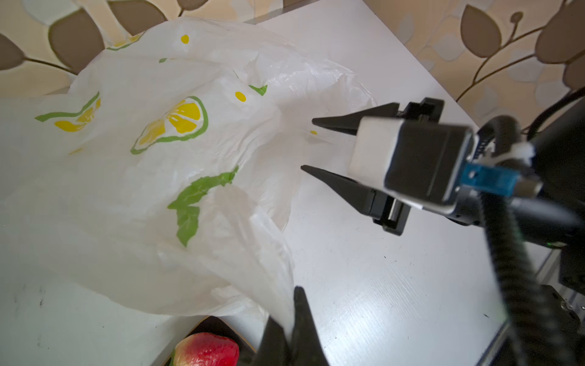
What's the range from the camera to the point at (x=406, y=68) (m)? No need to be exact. 0.48
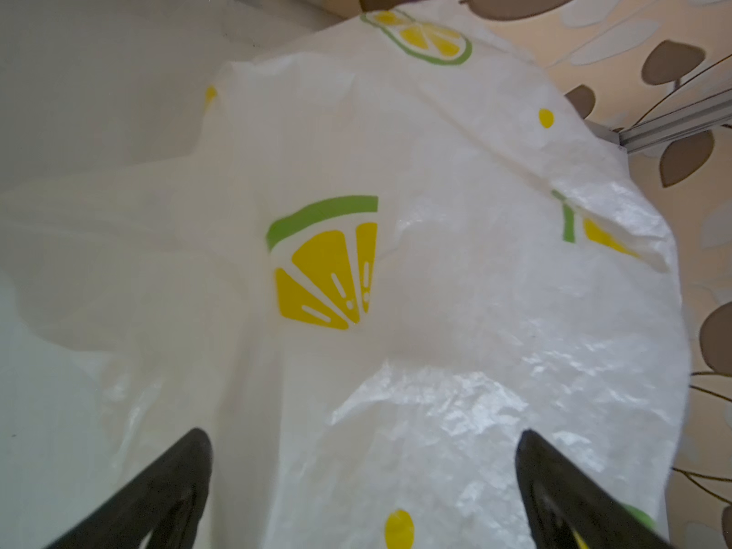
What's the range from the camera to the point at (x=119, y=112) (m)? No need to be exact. 0.17
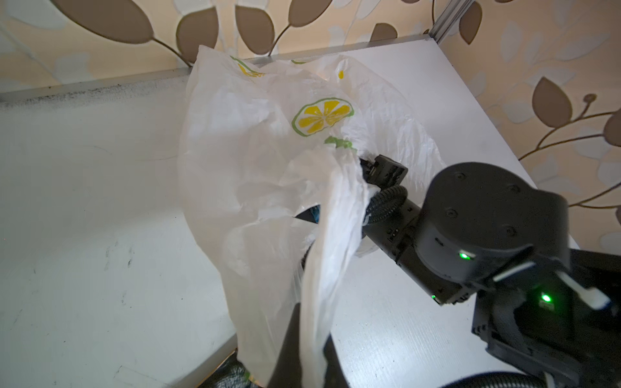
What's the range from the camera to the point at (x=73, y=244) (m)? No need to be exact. 0.27
